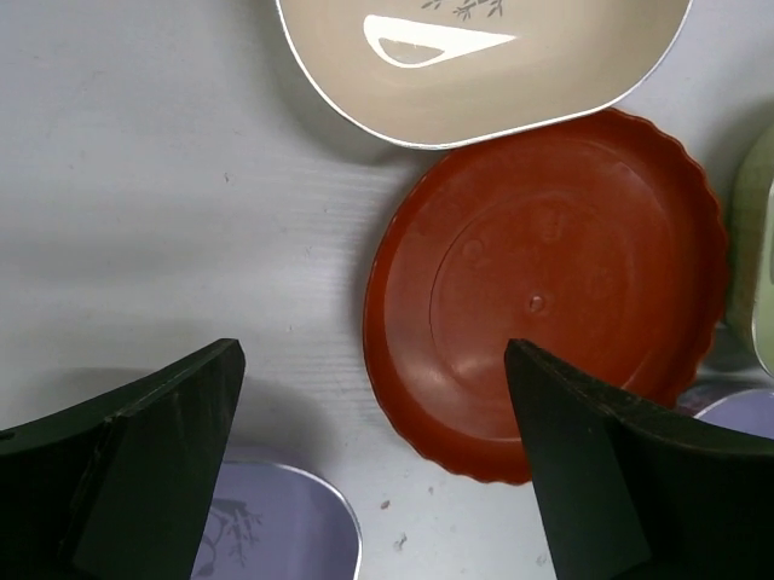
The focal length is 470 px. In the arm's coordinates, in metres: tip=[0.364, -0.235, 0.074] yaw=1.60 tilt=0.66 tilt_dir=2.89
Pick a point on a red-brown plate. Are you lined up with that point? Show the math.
Red-brown plate: pixel (571, 236)
Where the gripper would land if lowered vertically: (349, 302)
Error right in the image ≈ 0.100 m
Error up in the image ≈ 0.026 m
Image right, in the arm's axes = (cos(yaw), sin(yaw)) = (cos(1.60), sin(1.60)) = (-0.029, 1.000)
Image up, in the arm's axes = (-sin(yaw), cos(yaw)) = (-1.000, -0.029)
Move = error right × image right + error up × image up = 0.100 × (-0.029, 1.000) + 0.026 × (-1.000, -0.029) = (-0.029, 0.099) m
Target = tip + move = (0.364, -0.235) + (-0.029, 0.099) = (0.335, -0.136) m
Distance to move = √((-0.029)² + 0.099²) = 0.103 m
Lined up (within 0.02 m)? 0.103 ≥ 0.02, so no
